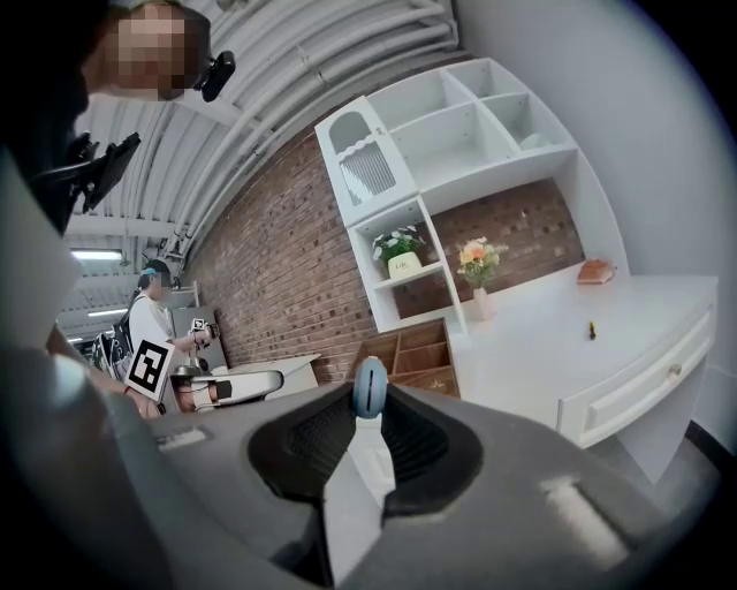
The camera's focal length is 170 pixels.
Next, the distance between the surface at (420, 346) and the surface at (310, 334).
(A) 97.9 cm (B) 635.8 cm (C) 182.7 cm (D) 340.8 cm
(A) 97.9 cm
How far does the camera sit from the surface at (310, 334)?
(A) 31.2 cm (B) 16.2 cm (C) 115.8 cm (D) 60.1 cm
(C) 115.8 cm
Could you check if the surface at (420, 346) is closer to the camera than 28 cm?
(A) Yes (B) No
(B) No
